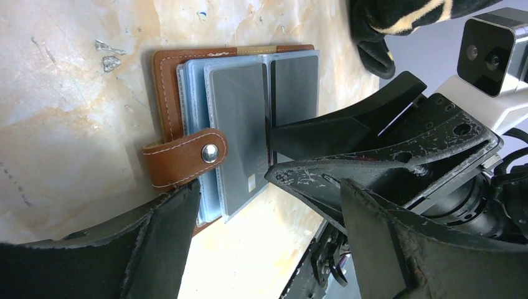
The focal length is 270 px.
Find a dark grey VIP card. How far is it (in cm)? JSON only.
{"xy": [235, 88], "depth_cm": 15.4}
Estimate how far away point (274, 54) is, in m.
0.182
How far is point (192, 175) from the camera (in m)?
0.130
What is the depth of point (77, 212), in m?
0.107
